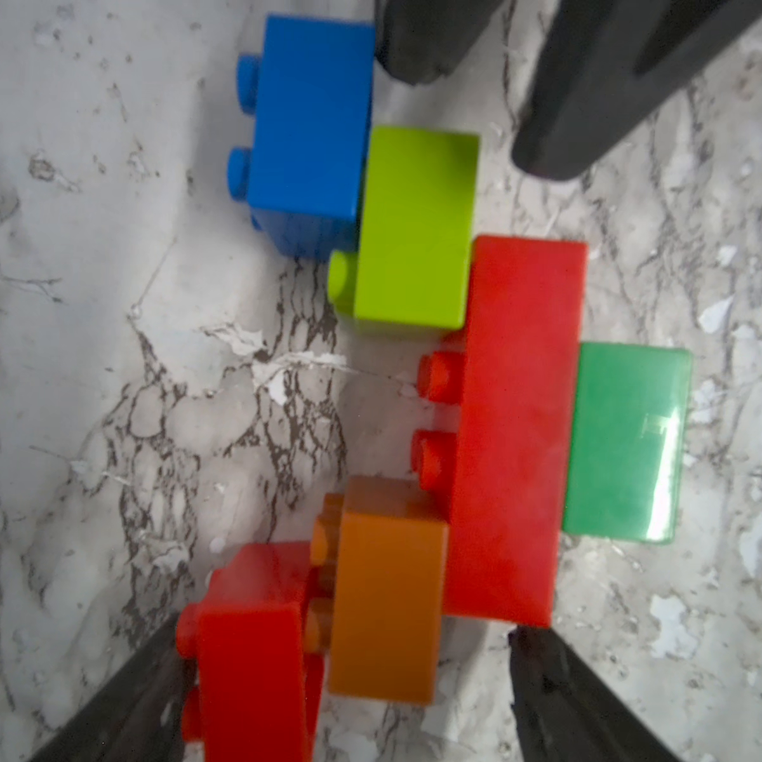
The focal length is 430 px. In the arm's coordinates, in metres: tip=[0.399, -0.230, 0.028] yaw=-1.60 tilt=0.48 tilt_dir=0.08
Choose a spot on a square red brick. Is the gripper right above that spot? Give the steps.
Square red brick: at (256, 659)
Where the gripper would land: (350, 630)
Error right in the picture ≈ -0.015 m
Error up in the picture ≈ 0.007 m (as if seen from straight overhead; perspective puts the point's pixel below the landing spot)
Picture right, in the arm's axes = (cos(yaw), sin(yaw)) = (cos(-1.60), sin(-1.60)) = (-0.029, -1.000)
Picture up, in the arm's axes = (-sin(yaw), cos(yaw)) = (1.000, -0.029)
Move = error right × picture right + error up × picture up = -0.015 × (-0.029, -1.000) + 0.007 × (1.000, -0.029) = (0.007, 0.015) m
New position = tip + move = (0.399, -0.230) + (0.007, 0.015) = (0.406, -0.215) m
Length of the move = √(0.007² + 0.015²) = 0.017 m
Lined up (within 0.02 m)? 0.017 < 0.02, so yes
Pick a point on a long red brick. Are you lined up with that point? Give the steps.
Long red brick: at (514, 423)
Where the gripper would land: (350, 630)
Error right in the picture ≈ 0.031 m
Error up in the picture ≈ 0.044 m
Picture right, in the arm's axes = (cos(yaw), sin(yaw)) = (cos(-1.60), sin(-1.60)) = (-0.029, -1.000)
Picture up, in the arm's axes = (-sin(yaw), cos(yaw)) = (1.000, -0.029)
Move = error right × picture right + error up × picture up = 0.031 × (-0.029, -1.000) + 0.044 × (1.000, -0.029) = (0.043, -0.032) m
New position = tip + move = (0.399, -0.230) + (0.043, -0.032) = (0.442, -0.262) m
Length of the move = √(0.043² + (-0.032)²) = 0.054 m
Lined up (within 0.02 m)? 0.054 ≥ 0.02, so no
